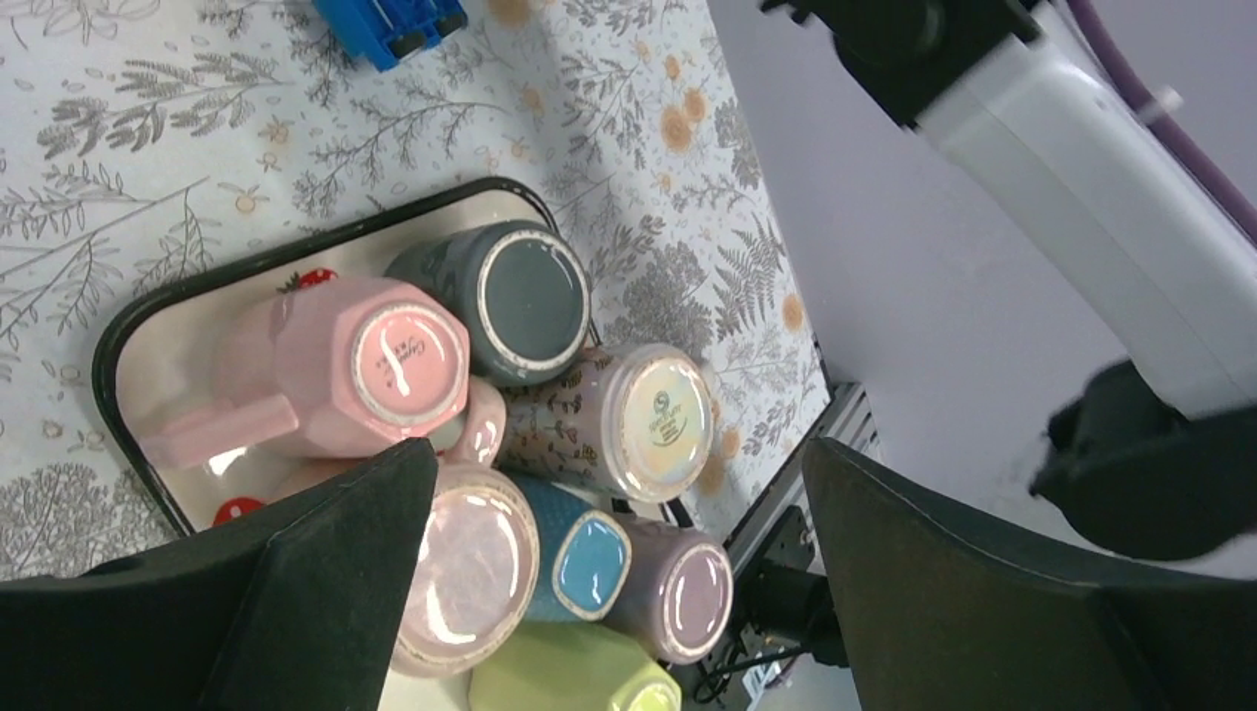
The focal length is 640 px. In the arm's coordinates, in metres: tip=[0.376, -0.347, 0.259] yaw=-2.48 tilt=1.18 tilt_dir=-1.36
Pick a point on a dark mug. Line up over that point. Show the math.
Dark mug: pixel (500, 273)
Spot straight below the gripper: (271, 436)
Error right in the image: about 0.068 m
Error up in the image: about 0.079 m
Image right, in the arm's axes = (cos(yaw), sin(yaw)) = (cos(-2.48), sin(-2.48)) = (-0.789, -0.614)
Image up, in the arm's axes = (-sin(yaw), cos(yaw)) = (0.614, -0.789)
Move = error right * image right + error up * image up = 0.068 * (-0.789, -0.614) + 0.079 * (0.614, -0.789) = (-0.005, -0.104) m
Target = tip + move = (0.376, -0.347) + (-0.005, -0.104) = (0.371, -0.451) m
Distance to move = sqrt((-0.005)^2 + (-0.104)^2) = 0.104 m
Lined up to begin with (within 0.02 m)? 0.104 >= 0.02, so no
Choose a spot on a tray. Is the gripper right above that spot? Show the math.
Tray: pixel (154, 348)
Spot straight below the gripper: (271, 436)
Error right in the image: about -0.053 m
Error up in the image: about 0.038 m
Image right, in the arm's axes = (cos(yaw), sin(yaw)) = (cos(-2.48), sin(-2.48)) = (-0.789, -0.614)
Image up, in the arm's axes = (-sin(yaw), cos(yaw)) = (0.614, -0.789)
Move = error right * image right + error up * image up = -0.053 * (-0.789, -0.614) + 0.038 * (0.614, -0.789) = (0.065, 0.003) m
Target = tip + move = (0.376, -0.347) + (0.065, 0.003) = (0.441, -0.344) m
Distance to move = sqrt(0.065^2 + 0.003^2) = 0.065 m
Lined up (within 0.02 m)? 0.065 >= 0.02, so no
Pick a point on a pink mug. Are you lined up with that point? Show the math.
Pink mug: pixel (343, 356)
Spot straight below the gripper: (271, 436)
Error right in the image: about -0.014 m (measured parallel to the ground, though from here the point appears right of the landing spot)
Error up in the image: about 0.030 m
Image right, in the arm's axes = (cos(yaw), sin(yaw)) = (cos(-2.48), sin(-2.48)) = (-0.789, -0.614)
Image up, in the arm's axes = (-sin(yaw), cos(yaw)) = (0.614, -0.789)
Move = error right * image right + error up * image up = -0.014 * (-0.789, -0.614) + 0.030 * (0.614, -0.789) = (0.029, -0.015) m
Target = tip + move = (0.376, -0.347) + (0.029, -0.015) = (0.405, -0.362) m
Distance to move = sqrt(0.029^2 + (-0.015)^2) = 0.033 m
Lined up (within 0.02 m)? 0.033 >= 0.02, so no
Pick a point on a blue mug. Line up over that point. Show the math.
Blue mug: pixel (587, 548)
Spot straight below the gripper: (271, 436)
Error right in the image: about 0.115 m
Error up in the image: about -0.055 m
Image right, in the arm's axes = (cos(yaw), sin(yaw)) = (cos(-2.48), sin(-2.48)) = (-0.789, -0.614)
Image up, in the arm's axes = (-sin(yaw), cos(yaw)) = (0.614, -0.789)
Move = error right * image right + error up * image up = 0.115 * (-0.789, -0.614) + (-0.055) * (0.614, -0.789) = (-0.125, -0.027) m
Target = tip + move = (0.376, -0.347) + (-0.125, -0.027) = (0.251, -0.374) m
Distance to move = sqrt((-0.125)^2 + (-0.027)^2) = 0.128 m
Lined up to begin with (within 0.02 m)? 0.128 >= 0.02, so no
